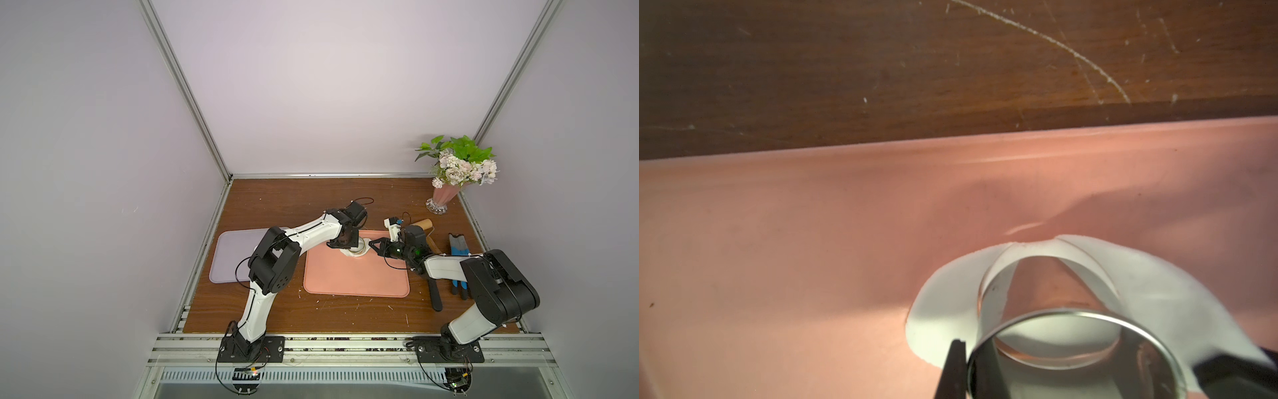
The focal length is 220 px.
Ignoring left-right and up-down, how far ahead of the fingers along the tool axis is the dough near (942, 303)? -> 21 mm
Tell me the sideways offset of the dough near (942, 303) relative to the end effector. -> left by 8 mm
